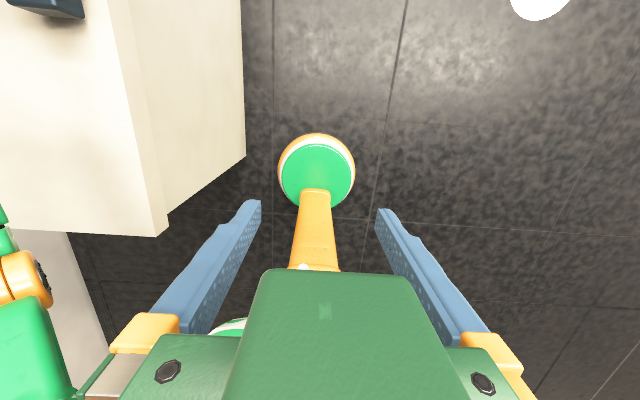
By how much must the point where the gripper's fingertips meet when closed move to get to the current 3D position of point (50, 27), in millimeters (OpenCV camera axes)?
(-431, -287, 211)

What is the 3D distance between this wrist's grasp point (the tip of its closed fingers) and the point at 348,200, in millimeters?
1284

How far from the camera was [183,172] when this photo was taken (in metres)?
0.694

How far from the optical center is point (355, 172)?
1374mm

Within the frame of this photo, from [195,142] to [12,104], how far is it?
0.364m

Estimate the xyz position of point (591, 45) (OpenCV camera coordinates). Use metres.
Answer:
(1.317, -0.750, 1.149)

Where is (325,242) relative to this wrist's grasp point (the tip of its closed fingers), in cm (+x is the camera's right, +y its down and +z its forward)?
(1.8, 12.4, 57.9)

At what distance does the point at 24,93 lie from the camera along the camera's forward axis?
41.4 centimetres

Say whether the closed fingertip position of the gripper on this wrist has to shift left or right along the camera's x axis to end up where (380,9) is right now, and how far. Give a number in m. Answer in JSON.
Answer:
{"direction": "right", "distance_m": 0.278}

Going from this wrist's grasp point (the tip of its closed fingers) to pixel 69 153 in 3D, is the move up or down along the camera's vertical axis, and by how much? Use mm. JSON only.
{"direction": "up", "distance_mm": 100}

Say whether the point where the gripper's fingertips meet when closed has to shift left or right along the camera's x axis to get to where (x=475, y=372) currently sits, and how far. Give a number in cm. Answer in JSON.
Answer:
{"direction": "right", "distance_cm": 3.6}

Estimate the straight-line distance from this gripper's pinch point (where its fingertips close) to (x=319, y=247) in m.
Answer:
0.567

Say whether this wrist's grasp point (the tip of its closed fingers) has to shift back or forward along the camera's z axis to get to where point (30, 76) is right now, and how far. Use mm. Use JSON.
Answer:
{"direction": "forward", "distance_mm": 236}

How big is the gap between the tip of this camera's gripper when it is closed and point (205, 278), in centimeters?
9.2

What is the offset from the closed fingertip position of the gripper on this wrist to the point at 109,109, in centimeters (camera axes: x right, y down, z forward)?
(-37.8, -17.3, 25.8)

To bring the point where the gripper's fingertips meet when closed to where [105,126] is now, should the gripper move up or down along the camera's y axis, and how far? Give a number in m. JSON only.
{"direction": "up", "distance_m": 0.146}

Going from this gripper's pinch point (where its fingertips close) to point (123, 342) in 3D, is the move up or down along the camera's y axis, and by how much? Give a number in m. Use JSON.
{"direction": "down", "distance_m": 0.026}

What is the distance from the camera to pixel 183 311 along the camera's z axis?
0.244 ft

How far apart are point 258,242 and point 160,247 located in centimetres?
64.3

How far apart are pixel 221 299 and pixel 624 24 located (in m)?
1.996
